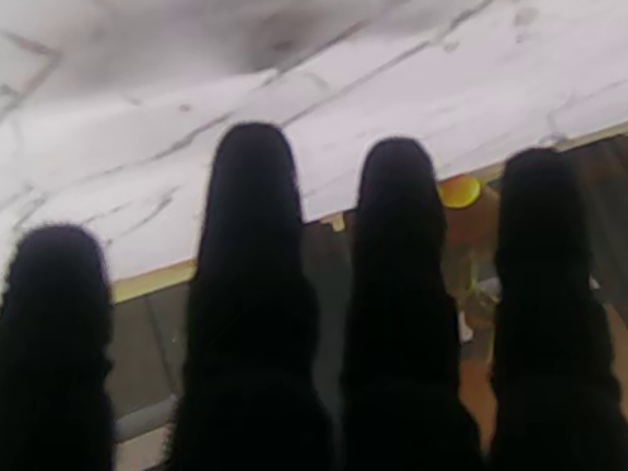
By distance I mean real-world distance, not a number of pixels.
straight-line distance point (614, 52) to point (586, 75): 1.8 centimetres
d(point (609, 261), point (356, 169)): 46.3 centimetres
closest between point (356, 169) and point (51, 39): point (51, 39)
